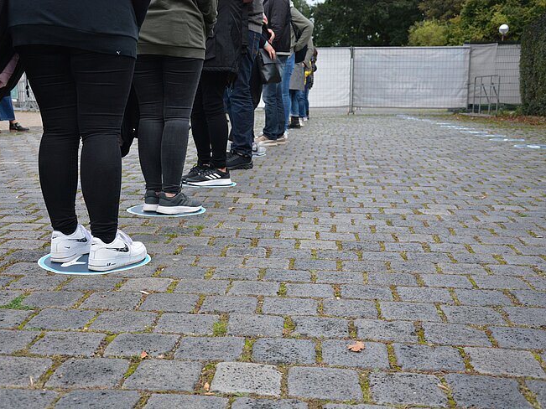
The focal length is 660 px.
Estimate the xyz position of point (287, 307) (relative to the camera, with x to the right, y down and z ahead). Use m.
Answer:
(0.06, 0.44, 2.80)

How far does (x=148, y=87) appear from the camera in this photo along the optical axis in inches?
174

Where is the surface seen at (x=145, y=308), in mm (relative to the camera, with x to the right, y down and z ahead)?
(-534, 434, 2761)

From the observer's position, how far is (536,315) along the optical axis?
2745mm

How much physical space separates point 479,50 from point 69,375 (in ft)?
64.8

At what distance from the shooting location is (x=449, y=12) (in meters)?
40.5

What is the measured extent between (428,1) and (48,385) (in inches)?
1793

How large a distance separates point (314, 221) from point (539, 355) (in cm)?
230

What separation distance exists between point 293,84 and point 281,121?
107 inches

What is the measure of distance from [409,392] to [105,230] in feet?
5.82

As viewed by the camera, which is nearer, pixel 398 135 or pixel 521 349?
pixel 521 349

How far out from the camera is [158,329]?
2527 mm

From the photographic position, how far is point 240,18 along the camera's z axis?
224 inches

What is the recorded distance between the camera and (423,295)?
9.79ft

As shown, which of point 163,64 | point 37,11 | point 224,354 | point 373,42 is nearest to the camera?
point 224,354

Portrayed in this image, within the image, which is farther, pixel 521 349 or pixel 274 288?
pixel 274 288

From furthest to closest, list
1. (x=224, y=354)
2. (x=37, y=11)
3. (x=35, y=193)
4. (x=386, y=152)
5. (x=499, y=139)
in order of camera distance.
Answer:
(x=499, y=139) → (x=386, y=152) → (x=35, y=193) → (x=37, y=11) → (x=224, y=354)

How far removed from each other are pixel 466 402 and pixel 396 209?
3.01m

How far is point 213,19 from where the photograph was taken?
4.52m

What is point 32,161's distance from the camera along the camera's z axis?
7587mm

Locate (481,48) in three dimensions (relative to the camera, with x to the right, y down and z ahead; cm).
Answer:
(626, -471, 1992)

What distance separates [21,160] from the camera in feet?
25.1

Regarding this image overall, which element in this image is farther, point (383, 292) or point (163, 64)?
point (163, 64)
